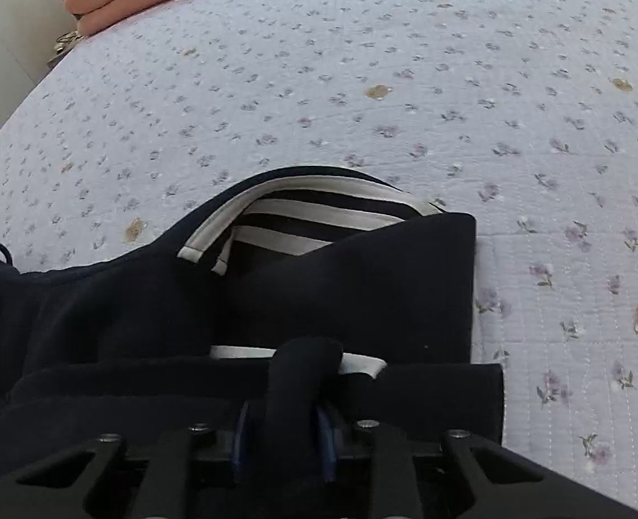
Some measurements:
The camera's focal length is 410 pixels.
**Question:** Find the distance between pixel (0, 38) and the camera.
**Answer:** Approximately 113.3 centimetres

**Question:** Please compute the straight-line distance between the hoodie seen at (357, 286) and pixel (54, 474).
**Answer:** Approximately 13.0 centimetres

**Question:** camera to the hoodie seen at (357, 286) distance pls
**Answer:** Approximately 16.8 centimetres

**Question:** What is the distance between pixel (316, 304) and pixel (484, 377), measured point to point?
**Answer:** Approximately 7.4 centimetres

